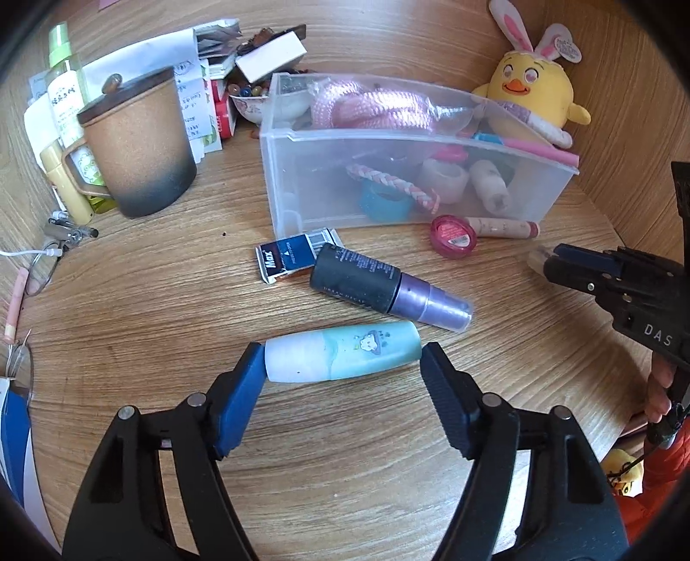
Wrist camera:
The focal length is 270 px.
Prompt: Measure how far the small teal-and-white bottle @ <343, 354> and the wooden tabletop @ <345, 453> are from each other. Measure in cm. Roughly is fine. Don't use digits.
Response: five centimetres

Prompt: Of the black-and-purple spray bottle @ <387, 289> and the wooden tabletop @ <345, 453>, which sits deeper in the scene?
Response: the black-and-purple spray bottle

Prompt: Checking: how far is the spot at pixel <218, 478> from my camera right now (cm)? Roughly is fine. Don't use digits.
Response: four centimetres

Prompt: If I drew a straight line from the black-and-purple spray bottle @ <387, 289> to the brown lidded mug @ <138, 146>, how long would it be (cm)? Roughly is fine. Don't use digits.
Response: twenty centimetres

Prompt: Farther one, the spot at pixel <342, 446> or the brown lidded mug @ <138, 146>?
Response: the brown lidded mug @ <138, 146>

Prompt: How far back from the lens is the spot at pixel <320, 399> (cm)? Roughly is fine. Don't use digits.
Response: twelve centimetres

